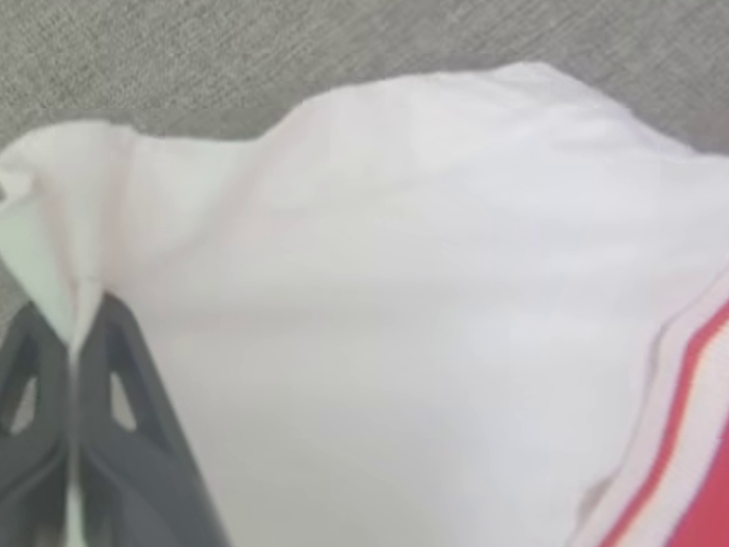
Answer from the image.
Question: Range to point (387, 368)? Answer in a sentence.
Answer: I'd say 16.8 centimetres.

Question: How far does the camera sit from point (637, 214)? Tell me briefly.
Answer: Roughly 18.0 centimetres.

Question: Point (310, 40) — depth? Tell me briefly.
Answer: Approximately 17.8 centimetres.

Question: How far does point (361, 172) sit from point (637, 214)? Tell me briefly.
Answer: 5.2 centimetres

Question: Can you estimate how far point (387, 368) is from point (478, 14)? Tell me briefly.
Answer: roughly 7.6 centimetres

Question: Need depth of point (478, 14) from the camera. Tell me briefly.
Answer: Depth: 18.6 centimetres.

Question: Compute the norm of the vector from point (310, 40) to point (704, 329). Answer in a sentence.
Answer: It's about 9.3 centimetres.

